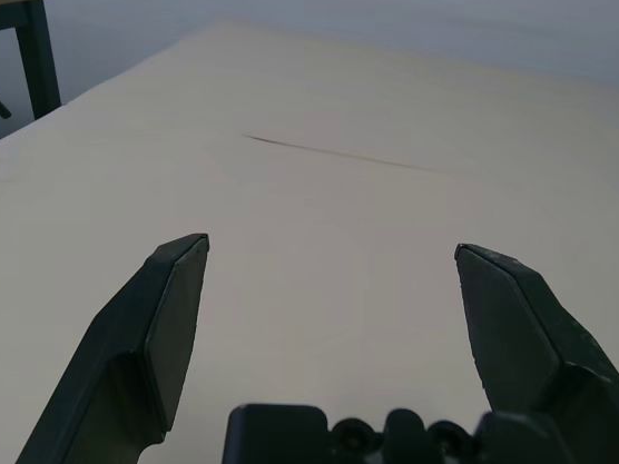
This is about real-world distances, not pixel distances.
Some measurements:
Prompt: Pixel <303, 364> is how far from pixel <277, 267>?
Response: 0.071 metres.

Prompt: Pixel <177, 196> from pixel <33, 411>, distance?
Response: 0.176 metres.

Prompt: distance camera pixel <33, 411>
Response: 0.165 metres.

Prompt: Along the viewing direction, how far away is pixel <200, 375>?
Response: 0.190 metres.

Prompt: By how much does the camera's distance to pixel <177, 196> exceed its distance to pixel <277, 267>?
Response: 0.054 metres.

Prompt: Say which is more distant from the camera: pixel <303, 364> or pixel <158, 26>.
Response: Pixel <158, 26>.

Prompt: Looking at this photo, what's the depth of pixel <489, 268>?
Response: 0.104 metres.

